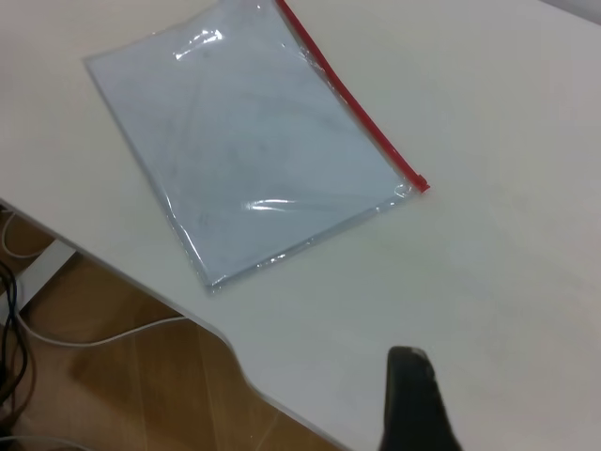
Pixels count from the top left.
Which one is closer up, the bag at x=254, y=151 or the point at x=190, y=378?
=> the bag at x=254, y=151
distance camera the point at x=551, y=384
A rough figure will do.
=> 47 centimeters
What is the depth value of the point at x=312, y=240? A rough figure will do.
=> 53 centimeters
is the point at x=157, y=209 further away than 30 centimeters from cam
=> yes
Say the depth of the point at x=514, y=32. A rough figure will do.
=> 67 centimeters
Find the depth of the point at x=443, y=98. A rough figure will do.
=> 62 centimeters
